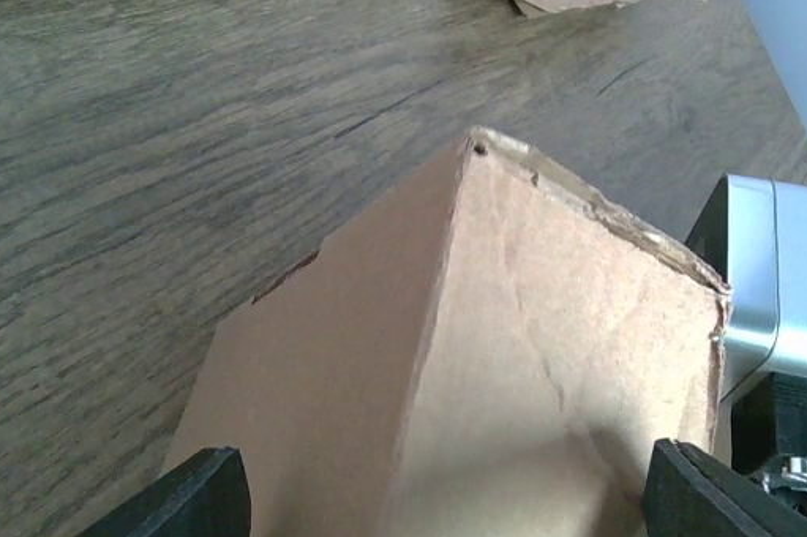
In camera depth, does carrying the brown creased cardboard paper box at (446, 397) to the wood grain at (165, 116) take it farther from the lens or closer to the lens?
farther

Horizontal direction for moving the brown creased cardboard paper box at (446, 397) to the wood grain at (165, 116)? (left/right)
left

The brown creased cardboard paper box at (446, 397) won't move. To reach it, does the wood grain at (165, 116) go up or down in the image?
down

